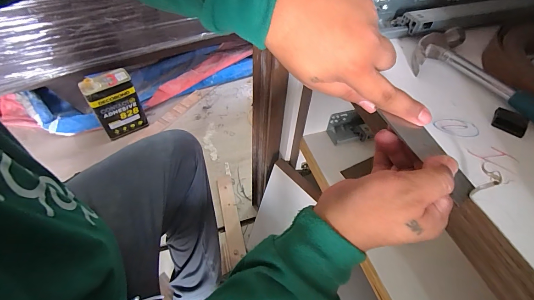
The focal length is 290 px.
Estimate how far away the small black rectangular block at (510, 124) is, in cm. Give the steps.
Opposite edges: (493, 114), (526, 129)
Physical span ≈ 3.7 cm
Apparent span = √((526 - 493)² + (129 - 114)²) = 36 px
Depth = focal length × physical span / apparent span = 290 × 3.7 / 36 = 29.8 cm
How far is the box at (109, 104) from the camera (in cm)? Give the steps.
Opposite edges: (97, 74), (123, 136)
Physical span ≈ 26.9 cm
Apparent span = √((123 - 97)² + (136 - 74)²) = 67 px
Depth = focal length × physical span / apparent span = 290 × 26.9 / 67 = 116.4 cm
